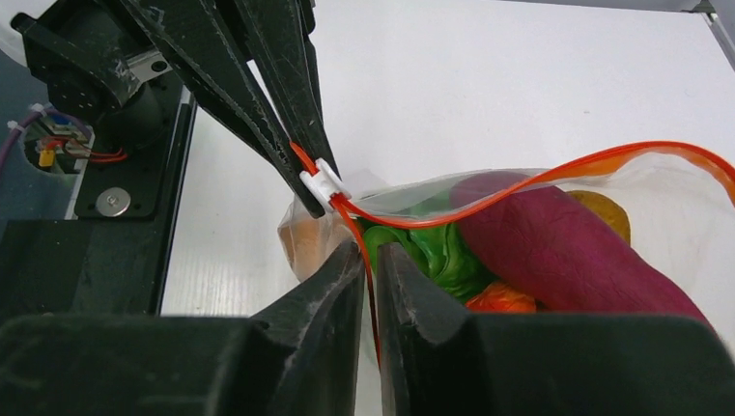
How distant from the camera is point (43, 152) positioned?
39.6 centimetres

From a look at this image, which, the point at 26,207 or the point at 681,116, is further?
the point at 681,116

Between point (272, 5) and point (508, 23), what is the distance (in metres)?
0.521

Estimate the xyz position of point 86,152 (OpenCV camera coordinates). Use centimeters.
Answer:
(-27.4, -5.4, 40.7)

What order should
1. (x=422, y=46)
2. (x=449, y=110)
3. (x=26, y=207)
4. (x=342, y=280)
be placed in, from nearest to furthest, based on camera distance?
(x=342, y=280) → (x=26, y=207) → (x=449, y=110) → (x=422, y=46)

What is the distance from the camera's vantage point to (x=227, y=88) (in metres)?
0.128

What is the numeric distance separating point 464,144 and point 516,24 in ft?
0.735

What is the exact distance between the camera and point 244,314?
14.27 inches

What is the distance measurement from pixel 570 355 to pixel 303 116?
0.387 feet

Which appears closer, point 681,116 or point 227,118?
point 227,118

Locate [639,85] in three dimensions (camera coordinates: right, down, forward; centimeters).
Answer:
(35.5, -16.0, 52.7)

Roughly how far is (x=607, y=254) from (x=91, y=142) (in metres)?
0.451

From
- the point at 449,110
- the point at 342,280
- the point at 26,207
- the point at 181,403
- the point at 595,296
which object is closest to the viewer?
the point at 181,403

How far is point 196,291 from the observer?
36.8 cm

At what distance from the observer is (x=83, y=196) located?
0.388m

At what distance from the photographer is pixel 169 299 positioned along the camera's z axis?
1.189ft

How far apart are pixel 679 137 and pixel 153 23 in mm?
582

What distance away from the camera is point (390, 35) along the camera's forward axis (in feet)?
1.724

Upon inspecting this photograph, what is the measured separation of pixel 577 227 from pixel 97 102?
341 millimetres

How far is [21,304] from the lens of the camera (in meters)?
0.347

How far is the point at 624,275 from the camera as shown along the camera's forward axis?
0.490 ft

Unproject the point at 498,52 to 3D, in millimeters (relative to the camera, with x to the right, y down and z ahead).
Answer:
(170, -201, 529)

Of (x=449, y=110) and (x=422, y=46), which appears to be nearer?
(x=449, y=110)
